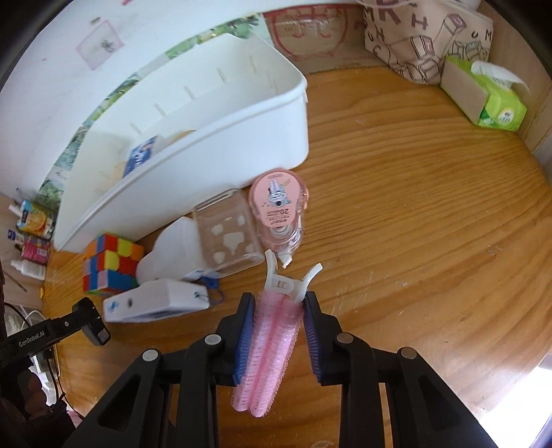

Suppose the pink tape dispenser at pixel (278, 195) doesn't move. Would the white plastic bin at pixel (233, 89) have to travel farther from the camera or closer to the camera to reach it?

closer

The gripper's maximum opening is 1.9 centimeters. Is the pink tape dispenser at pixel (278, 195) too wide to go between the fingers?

yes

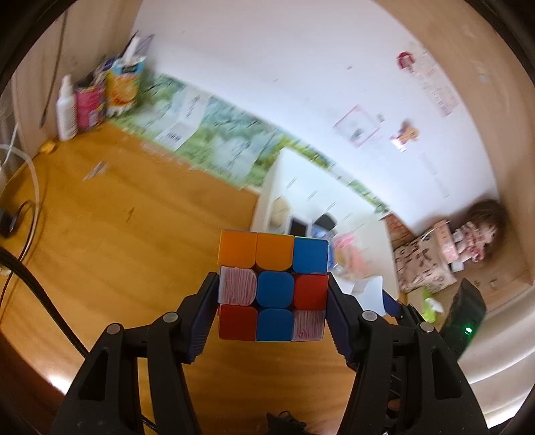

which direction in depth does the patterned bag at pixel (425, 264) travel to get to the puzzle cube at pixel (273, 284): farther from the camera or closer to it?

closer

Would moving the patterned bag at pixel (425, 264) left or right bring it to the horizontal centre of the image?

left

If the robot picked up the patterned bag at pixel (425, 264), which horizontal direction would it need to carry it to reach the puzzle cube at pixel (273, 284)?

left

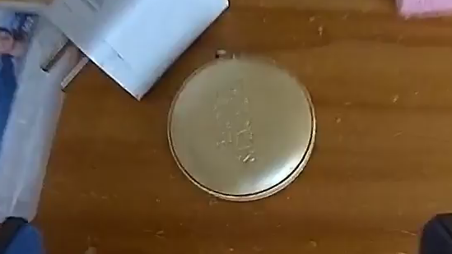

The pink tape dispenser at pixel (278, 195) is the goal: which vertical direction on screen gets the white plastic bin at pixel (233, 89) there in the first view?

down

